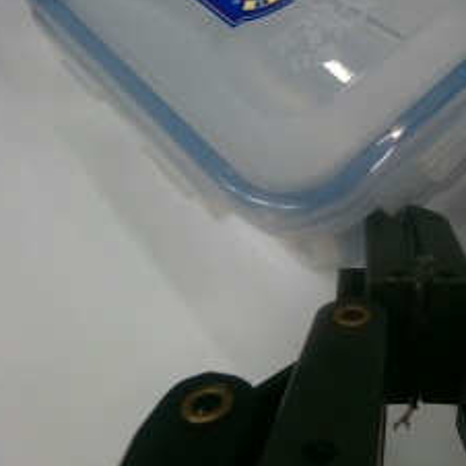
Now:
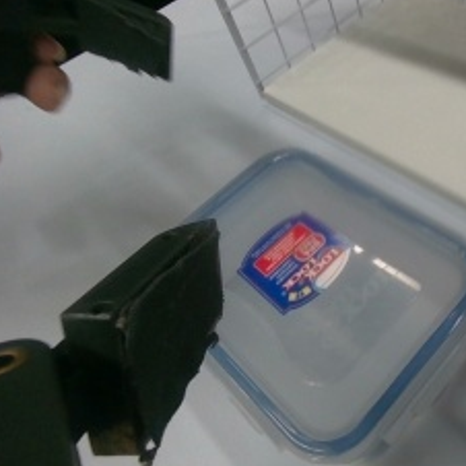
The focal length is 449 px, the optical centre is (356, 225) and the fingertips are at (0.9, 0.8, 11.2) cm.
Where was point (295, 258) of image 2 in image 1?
out of view
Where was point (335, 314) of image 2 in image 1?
[314, 27]
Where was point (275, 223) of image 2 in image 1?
out of view
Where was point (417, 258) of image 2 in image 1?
out of view
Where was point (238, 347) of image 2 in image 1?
[163, 79]
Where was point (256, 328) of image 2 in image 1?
[188, 46]
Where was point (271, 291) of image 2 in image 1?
out of view
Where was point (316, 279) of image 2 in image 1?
out of view
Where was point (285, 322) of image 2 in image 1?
[235, 37]
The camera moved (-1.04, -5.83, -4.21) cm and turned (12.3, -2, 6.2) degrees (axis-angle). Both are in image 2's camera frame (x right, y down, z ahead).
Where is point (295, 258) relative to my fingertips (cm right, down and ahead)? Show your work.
Match in image 1: out of view, so can't triangulate
Depth by eye ≈ 17.2 cm
Right of the camera = (x - centre x) * depth / focal length = (295 - 356) * 17.2 / 449 = -2.3 cm
Down from the camera = (y - centre y) * depth / focal length = (258 - 225) * 17.2 / 449 = 1.3 cm
From the fingertips = (right, down, depth) - fingertips = (-2.3, 1.3, 17.2) - (0.9, 0.8, 11.2) = (-3.2, 0.5, 6.0) cm
Between the fingers? no
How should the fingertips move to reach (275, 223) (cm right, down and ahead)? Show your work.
Match in image 1: out of view, so can't triangulate
Depth by eye ≈ 18.7 cm
Right of the camera = (x - centre x) * depth / focal length = (275 - 356) * 18.7 / 449 = -3.4 cm
Down from the camera = (y - centre y) * depth / focal length = (223 - 225) * 18.7 / 449 = -0.1 cm
From the fingertips = (right, down, depth) - fingertips = (-3.4, -0.1, 18.7) - (0.9, 0.8, 11.2) = (-4.3, -0.9, 7.5) cm
Between the fingers? no
